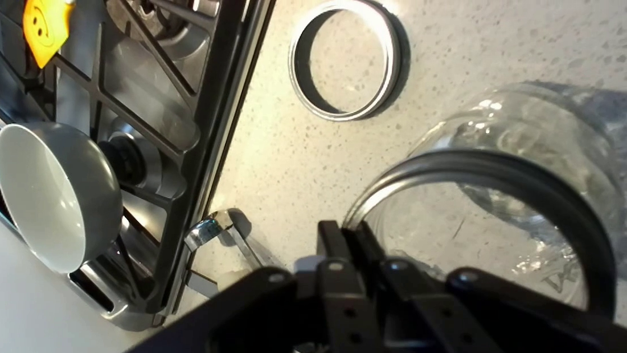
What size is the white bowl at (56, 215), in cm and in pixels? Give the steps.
True size ≈ 15.9 cm
Opposite edges: (25, 124), (95, 257)
Apparent size = √((95 - 25)² + (257 - 124)²) = 150 px
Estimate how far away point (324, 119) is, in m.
0.33
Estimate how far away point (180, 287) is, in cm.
54.7
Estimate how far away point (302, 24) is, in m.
0.32
